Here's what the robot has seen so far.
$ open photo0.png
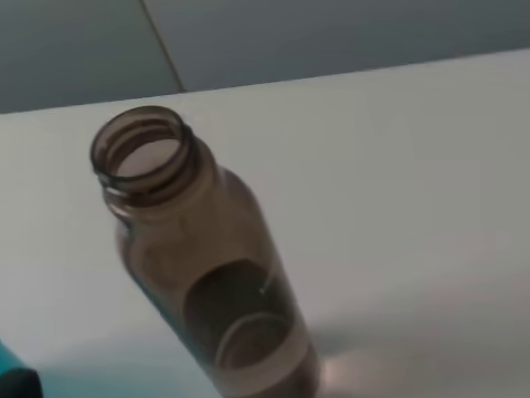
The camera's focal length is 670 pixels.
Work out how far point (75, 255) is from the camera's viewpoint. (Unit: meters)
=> 0.474
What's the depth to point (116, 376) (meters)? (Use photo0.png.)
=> 0.407
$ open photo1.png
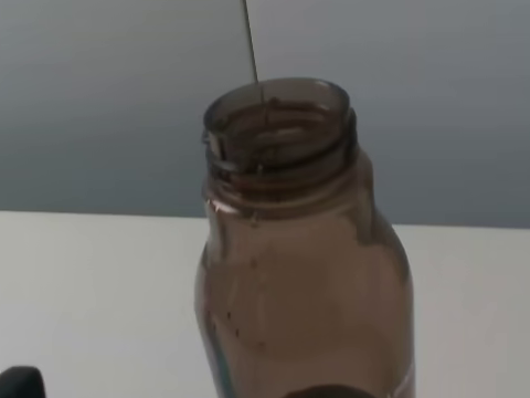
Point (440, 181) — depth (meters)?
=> 0.560
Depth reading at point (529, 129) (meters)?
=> 0.511
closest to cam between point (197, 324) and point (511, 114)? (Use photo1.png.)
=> point (197, 324)
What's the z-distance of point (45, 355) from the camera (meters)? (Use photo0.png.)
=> 0.430
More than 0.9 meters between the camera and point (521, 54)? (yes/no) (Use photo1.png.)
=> no
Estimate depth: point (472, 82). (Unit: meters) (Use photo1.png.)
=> 0.501
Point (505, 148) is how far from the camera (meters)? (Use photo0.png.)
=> 0.453
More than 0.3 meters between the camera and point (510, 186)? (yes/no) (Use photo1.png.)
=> yes
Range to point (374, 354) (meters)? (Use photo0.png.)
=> 0.376
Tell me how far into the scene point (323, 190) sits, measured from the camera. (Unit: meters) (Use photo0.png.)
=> 0.463
